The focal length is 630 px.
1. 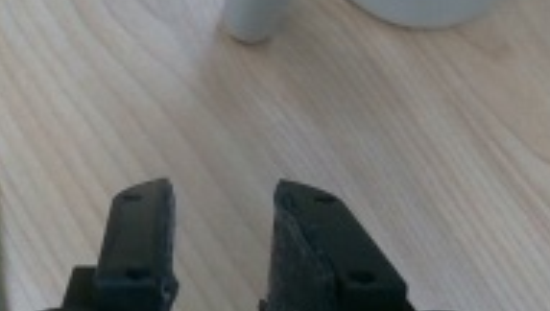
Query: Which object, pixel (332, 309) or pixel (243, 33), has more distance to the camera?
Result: pixel (243, 33)
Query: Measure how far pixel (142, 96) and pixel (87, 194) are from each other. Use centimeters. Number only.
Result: 3.5
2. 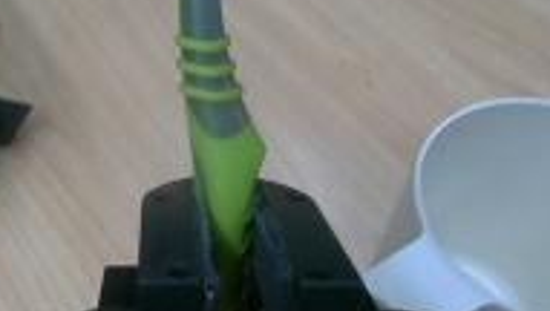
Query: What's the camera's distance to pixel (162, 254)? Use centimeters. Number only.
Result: 8.0
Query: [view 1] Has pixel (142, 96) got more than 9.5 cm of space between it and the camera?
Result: yes
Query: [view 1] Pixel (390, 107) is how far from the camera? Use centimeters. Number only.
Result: 21.1
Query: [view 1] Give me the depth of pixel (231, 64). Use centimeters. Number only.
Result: 20.2
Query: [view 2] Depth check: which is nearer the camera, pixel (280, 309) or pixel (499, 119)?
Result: pixel (280, 309)
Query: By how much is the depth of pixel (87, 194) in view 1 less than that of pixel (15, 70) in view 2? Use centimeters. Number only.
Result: 14.6
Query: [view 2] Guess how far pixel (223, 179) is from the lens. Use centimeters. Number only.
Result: 9.5
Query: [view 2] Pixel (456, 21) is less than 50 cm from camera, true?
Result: yes
